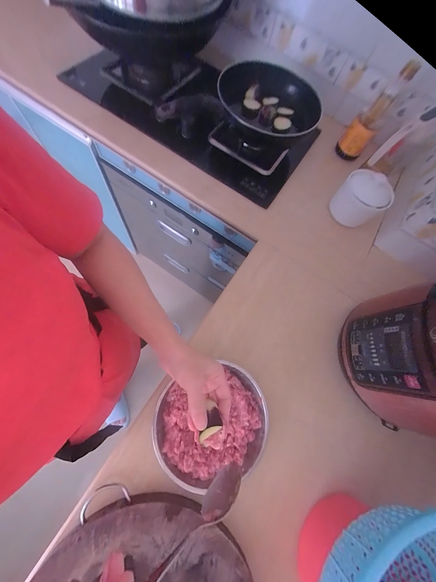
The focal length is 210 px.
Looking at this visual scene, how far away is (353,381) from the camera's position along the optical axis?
0.410 metres

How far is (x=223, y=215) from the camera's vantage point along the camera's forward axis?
559mm

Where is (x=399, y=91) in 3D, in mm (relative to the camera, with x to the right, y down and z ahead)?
(454, -500, 531)

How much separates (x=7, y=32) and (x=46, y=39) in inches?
5.41

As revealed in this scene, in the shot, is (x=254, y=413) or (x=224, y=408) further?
(x=254, y=413)

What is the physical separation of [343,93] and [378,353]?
78.8 cm

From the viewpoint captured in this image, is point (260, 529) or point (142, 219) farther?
point (142, 219)

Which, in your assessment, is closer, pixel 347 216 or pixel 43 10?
pixel 347 216

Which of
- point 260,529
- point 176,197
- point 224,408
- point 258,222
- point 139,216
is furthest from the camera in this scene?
point 139,216

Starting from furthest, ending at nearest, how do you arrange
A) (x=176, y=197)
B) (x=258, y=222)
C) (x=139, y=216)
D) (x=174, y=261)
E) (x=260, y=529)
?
(x=174, y=261)
(x=139, y=216)
(x=176, y=197)
(x=258, y=222)
(x=260, y=529)

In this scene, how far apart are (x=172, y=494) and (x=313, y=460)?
0.864ft

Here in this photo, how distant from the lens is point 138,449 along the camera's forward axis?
1.253 feet

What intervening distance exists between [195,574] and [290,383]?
1.042 ft

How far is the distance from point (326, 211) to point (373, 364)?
401 mm

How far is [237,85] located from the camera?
0.595 m

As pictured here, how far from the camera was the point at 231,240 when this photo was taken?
2.169 feet

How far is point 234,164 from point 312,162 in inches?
9.17

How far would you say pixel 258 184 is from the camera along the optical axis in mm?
586

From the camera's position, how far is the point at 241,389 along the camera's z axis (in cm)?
40.9

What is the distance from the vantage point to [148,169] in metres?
0.582

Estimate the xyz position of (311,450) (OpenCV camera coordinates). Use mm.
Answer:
(180, 308, 409)

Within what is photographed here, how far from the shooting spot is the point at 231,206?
0.567m

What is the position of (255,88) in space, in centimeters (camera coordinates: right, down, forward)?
(11.1, -59.3, 62.3)
